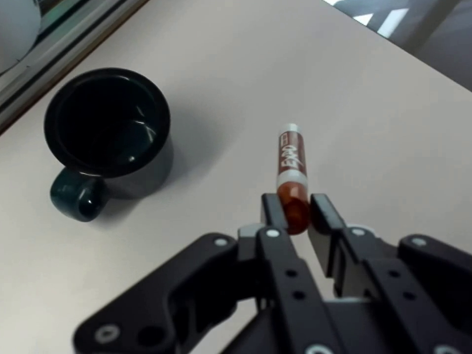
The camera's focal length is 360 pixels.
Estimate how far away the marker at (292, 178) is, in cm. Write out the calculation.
Physical size ~ 1.5 cm
Endpoints: (277, 180), (307, 178)
Size in the image = sqrt((307 - 277)**2 + (180 - 178)**2) = 30 px
Distance from the camera = focal length * physical size / size in the image = 360 * 1.5 / 30 = 18.0 cm
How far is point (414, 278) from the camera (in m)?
0.10
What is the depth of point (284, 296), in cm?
8.8
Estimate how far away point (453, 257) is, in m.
0.11
